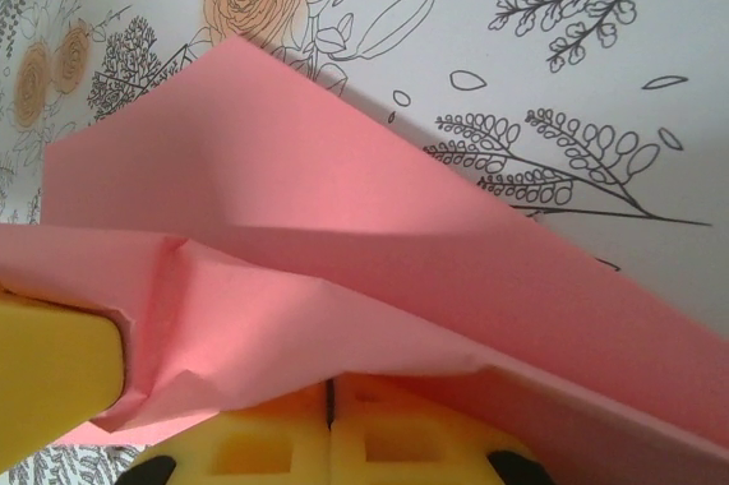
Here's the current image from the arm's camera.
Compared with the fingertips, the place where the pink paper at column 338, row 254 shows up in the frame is higher.
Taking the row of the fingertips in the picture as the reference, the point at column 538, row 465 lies below it.
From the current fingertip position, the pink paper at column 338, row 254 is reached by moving 0.2 centimetres to the right, 2.1 centimetres up and 1.7 centimetres forward.
